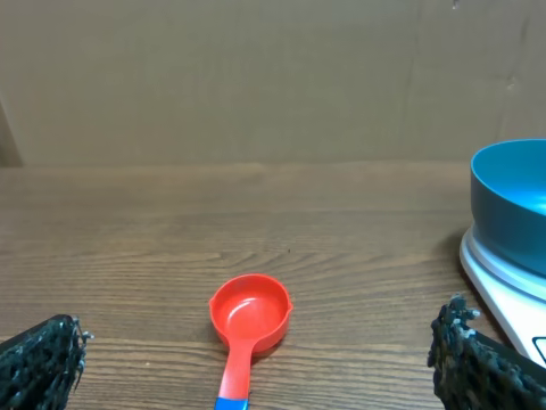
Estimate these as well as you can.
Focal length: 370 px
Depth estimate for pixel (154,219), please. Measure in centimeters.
47.2 cm
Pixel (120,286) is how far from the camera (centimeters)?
36.3 cm
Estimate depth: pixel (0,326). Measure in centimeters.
32.2 cm
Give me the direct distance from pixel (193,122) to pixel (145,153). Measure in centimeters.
10.5 cm
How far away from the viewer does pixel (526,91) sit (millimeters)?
548 mm
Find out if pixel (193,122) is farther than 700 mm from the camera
no
